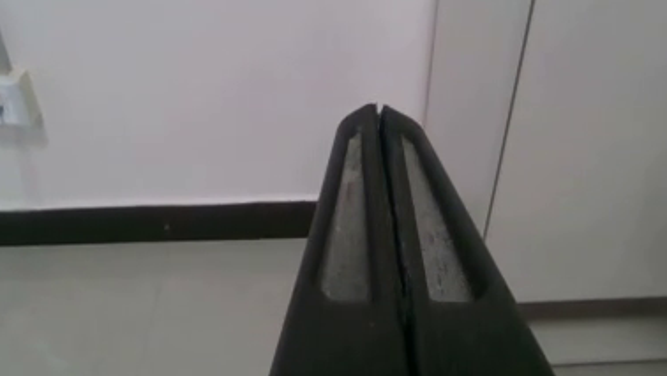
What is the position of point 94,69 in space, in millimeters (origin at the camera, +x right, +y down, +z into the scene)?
(-296, -147, 700)

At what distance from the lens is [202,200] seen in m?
0.83

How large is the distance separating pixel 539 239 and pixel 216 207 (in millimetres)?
450

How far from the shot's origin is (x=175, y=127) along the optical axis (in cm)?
75.6

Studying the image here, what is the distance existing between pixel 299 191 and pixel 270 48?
0.731ft

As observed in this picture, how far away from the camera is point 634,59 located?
0.46 metres

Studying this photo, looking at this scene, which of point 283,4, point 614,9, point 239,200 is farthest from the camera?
point 239,200

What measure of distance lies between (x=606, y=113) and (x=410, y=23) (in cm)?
27.7

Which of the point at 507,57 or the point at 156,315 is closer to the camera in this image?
the point at 507,57

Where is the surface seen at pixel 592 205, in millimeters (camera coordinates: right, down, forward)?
(251, 16, 562)

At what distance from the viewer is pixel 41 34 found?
0.67 meters

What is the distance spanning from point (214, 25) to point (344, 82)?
0.18 m

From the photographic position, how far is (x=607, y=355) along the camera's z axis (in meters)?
0.74

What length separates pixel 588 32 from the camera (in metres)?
0.44

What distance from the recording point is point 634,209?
1.869 ft

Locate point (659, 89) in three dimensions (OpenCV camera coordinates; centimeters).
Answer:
(27.5, -8.4, 48.1)

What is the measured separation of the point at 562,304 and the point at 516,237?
24.7 centimetres

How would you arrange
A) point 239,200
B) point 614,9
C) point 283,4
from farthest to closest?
point 239,200, point 283,4, point 614,9

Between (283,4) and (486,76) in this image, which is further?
(283,4)

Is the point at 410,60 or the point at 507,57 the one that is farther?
the point at 410,60

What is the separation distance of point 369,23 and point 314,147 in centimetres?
18.9

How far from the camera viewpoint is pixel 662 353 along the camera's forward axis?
0.76 m

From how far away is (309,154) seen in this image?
0.80 m
